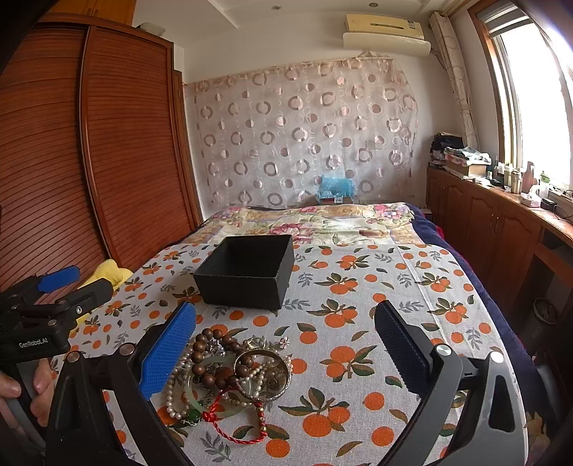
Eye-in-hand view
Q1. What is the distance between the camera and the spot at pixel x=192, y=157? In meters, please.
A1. Roughly 2.167 m

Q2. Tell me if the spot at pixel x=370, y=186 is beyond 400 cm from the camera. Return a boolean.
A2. False

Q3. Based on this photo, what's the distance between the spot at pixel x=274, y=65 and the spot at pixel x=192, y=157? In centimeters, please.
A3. Roughly 132.2 cm

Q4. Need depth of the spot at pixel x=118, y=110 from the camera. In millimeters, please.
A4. Roughly 698 mm

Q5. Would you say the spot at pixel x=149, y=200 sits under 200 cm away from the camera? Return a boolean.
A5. True

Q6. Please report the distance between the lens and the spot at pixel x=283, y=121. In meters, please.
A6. Roughly 1.895 m

